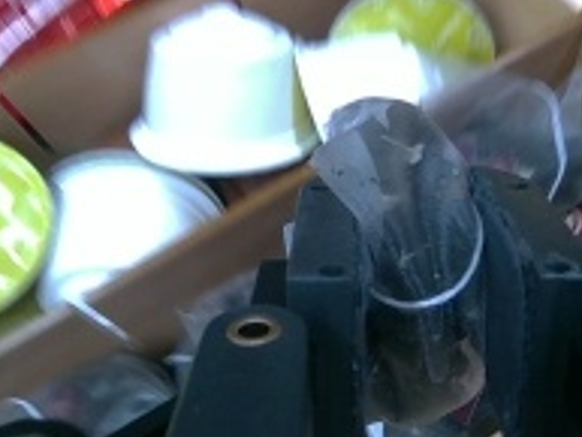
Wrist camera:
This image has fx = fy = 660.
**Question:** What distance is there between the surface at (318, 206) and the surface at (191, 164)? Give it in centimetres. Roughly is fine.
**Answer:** About 8 centimetres, straight-line.

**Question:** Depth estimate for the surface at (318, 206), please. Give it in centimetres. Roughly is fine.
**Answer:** Approximately 9 centimetres.

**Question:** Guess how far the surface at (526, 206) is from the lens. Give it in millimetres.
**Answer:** It's roughly 86 millimetres from the lens.

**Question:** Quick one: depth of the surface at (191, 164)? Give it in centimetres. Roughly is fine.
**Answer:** The depth is 17 centimetres.

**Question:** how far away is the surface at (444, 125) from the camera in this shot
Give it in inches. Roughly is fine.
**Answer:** Close to 6 inches.

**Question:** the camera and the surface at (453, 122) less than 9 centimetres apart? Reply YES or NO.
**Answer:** NO

